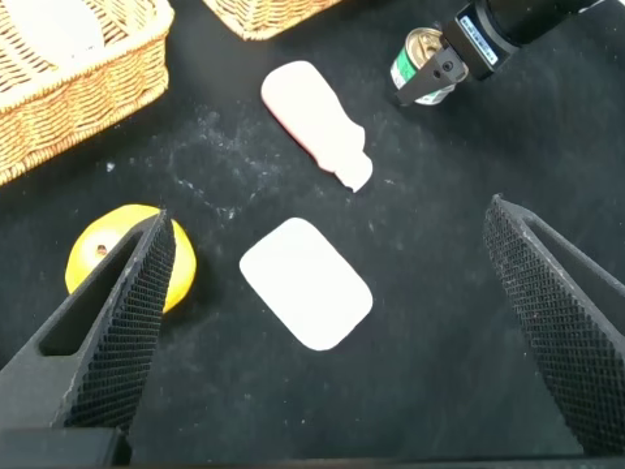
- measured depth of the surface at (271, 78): 33.8 cm
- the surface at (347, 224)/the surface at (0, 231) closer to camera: the surface at (0, 231)
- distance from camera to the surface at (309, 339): 28.5 cm
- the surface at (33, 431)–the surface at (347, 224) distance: 28.5 cm
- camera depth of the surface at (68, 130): 27.6 cm
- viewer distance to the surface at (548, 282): 9.4 cm
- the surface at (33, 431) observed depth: 5.9 cm
